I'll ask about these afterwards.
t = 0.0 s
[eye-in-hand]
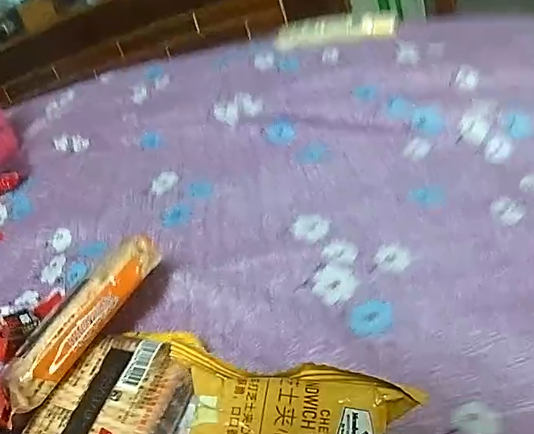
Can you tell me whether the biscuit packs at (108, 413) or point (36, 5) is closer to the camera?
I'd say the biscuit packs at (108, 413).
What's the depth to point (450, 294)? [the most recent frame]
That's 0.224 m.
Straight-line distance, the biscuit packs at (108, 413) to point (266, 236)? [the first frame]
Roughly 0.142 m.
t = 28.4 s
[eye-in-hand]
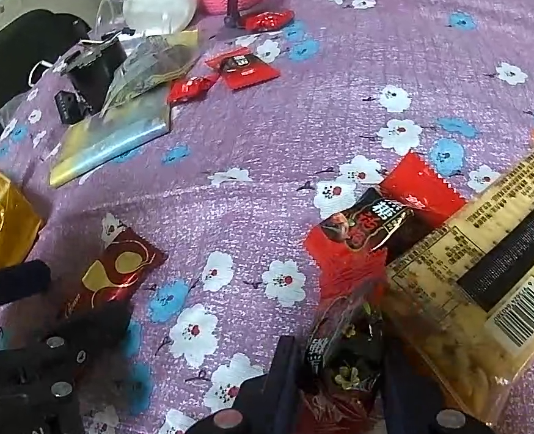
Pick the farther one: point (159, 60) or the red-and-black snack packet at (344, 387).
Point (159, 60) lies farther out.
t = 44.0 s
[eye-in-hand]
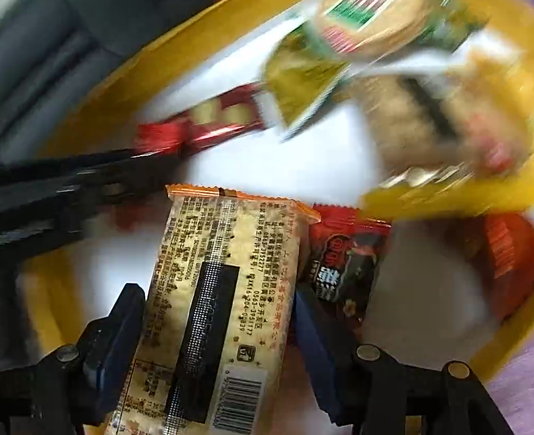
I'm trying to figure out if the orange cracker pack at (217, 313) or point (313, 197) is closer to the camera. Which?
The closer one is the orange cracker pack at (217, 313).
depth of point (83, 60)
Close to 0.698 m.
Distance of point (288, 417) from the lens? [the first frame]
Somewhere near 0.100 m.
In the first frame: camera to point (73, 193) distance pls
0.415 m or so.
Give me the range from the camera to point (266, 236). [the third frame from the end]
0.296 m.
